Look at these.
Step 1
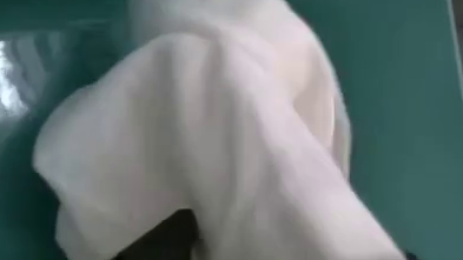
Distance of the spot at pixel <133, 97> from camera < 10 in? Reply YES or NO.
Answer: YES
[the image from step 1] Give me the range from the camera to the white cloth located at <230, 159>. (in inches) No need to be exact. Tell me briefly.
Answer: The depth is 3 in.
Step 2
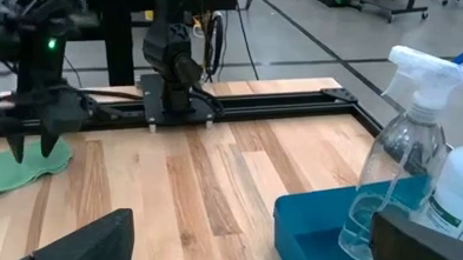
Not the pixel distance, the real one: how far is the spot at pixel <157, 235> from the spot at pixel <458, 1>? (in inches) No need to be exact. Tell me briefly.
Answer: Just about 250 in.
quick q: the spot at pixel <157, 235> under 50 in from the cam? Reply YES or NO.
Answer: YES
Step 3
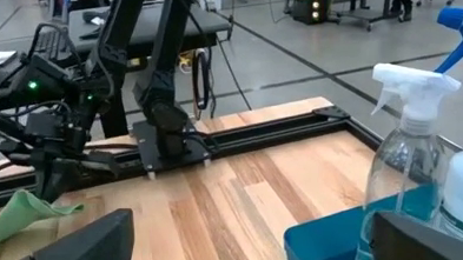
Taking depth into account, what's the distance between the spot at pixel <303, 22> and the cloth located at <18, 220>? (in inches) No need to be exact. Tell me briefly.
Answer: 205 in or so.
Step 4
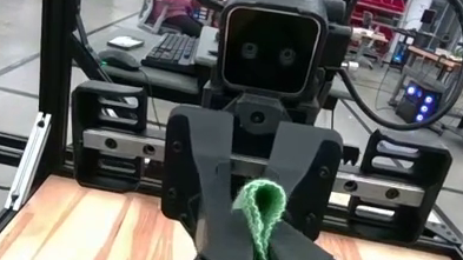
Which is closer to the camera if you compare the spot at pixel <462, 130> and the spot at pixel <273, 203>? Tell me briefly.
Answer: The spot at pixel <273, 203> is the nearer one.
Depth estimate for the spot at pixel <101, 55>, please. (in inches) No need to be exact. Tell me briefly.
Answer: 42 in.
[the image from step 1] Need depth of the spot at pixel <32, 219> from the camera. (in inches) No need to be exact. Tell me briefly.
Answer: The camera is 6 in from the spot at pixel <32, 219>.
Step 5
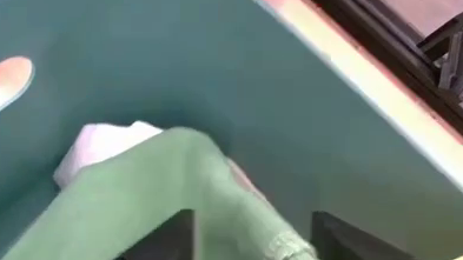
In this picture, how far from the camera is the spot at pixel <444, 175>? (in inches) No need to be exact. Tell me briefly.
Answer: 5 in or so.
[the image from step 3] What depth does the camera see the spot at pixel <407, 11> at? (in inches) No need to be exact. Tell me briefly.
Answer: Its depth is about 197 in.
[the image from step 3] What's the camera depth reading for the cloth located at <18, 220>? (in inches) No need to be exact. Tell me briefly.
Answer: Around 22 in.
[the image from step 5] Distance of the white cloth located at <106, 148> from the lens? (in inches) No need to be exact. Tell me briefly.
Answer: That's 6 in.
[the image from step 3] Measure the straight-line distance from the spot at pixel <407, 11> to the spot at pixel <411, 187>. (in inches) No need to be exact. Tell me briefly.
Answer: Close to 206 in.
